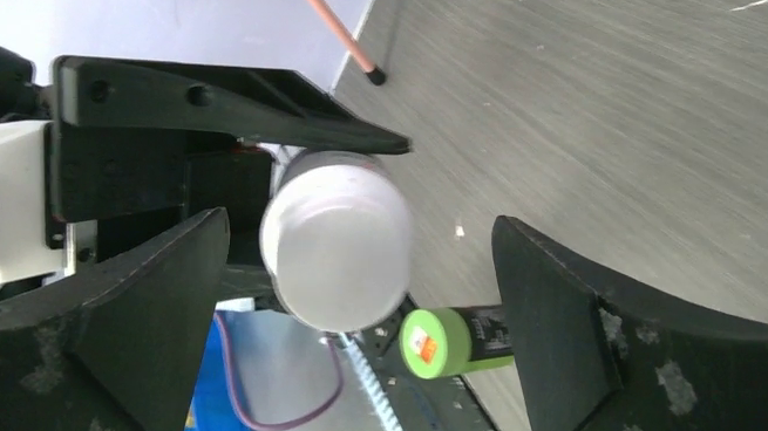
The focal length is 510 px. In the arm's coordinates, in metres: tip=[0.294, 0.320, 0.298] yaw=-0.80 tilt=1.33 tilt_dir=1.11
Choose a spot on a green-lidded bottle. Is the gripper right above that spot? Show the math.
Green-lidded bottle: pixel (455, 340)
Spot straight below the gripper: (355, 224)
Offset right in the image ≈ -0.149 m, ignoring height (the point only appears right of the landing spot because of the viewpoint)
Offset up in the image ≈ -0.045 m
Image right, in the arm's axes = (cos(yaw), sin(yaw)) = (cos(-0.80), sin(-0.80)) = (0.697, -0.717)
Image up, in the arm's axes = (-sin(yaw), cos(yaw)) = (0.717, 0.697)
Move = offset right × image right + offset up × image up = -0.149 × (0.697, -0.717) + (-0.045) × (0.717, 0.697) = (-0.136, 0.075) m
Goal = tip + move = (0.294, 0.320) + (-0.136, 0.075) = (0.158, 0.395) m
Length of the move = √((-0.136)² + 0.075²) = 0.155 m
Lined up (within 0.02 m)? 0.155 ≥ 0.02, so no
